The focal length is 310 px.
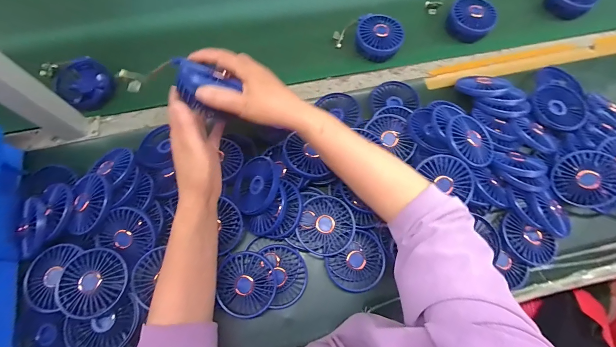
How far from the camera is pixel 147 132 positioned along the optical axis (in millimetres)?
522

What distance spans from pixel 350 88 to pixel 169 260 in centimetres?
41.2

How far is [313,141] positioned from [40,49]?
1.798 feet

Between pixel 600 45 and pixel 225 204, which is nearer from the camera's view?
pixel 225 204

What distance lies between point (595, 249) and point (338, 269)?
39.8cm

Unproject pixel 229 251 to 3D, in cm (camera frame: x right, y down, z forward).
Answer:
(-11.7, 11.6, 46.1)

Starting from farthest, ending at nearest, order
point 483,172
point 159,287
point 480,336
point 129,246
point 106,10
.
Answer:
point 106,10, point 483,172, point 129,246, point 159,287, point 480,336

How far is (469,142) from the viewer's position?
18.41 inches

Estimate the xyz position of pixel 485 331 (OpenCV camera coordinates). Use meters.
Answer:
(0.131, 0.116, 0.230)

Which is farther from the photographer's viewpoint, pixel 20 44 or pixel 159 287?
pixel 20 44

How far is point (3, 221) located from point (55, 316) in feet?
0.49

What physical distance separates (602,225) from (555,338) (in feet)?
1.00

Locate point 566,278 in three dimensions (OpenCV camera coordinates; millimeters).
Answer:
(392, 160, 473)

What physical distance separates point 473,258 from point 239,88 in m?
0.31

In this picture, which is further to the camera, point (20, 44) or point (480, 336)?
point (20, 44)

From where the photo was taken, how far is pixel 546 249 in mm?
471

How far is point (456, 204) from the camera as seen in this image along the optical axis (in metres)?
0.36

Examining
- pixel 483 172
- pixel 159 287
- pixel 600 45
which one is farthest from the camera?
pixel 600 45

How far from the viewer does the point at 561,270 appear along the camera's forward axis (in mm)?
477

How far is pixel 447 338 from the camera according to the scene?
0.23 m

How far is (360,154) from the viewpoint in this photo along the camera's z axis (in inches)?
14.62

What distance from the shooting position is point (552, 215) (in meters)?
0.46

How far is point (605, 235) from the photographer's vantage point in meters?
0.48
